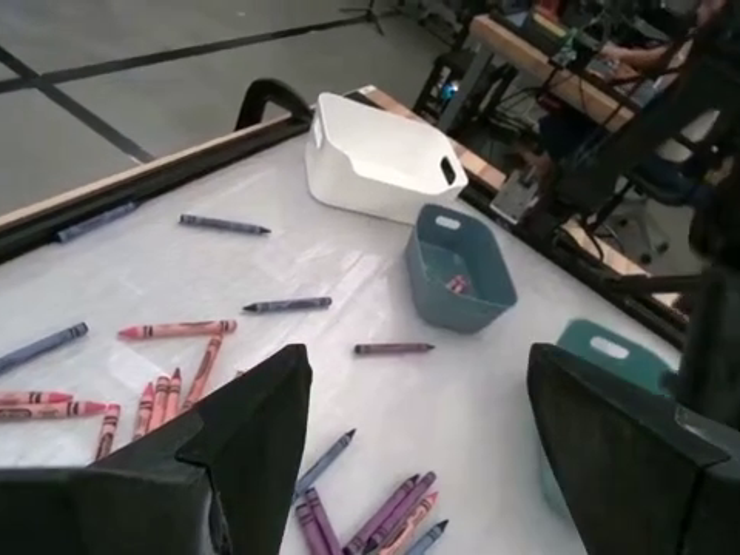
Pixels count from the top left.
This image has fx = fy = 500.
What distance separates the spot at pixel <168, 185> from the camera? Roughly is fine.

52 centimetres

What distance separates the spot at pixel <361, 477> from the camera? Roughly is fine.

39 centimetres

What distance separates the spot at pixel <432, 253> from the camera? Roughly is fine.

64 centimetres

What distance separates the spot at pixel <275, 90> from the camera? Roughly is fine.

69 centimetres

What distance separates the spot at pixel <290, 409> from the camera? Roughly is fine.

9 centimetres

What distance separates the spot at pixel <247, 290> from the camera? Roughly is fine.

47 centimetres

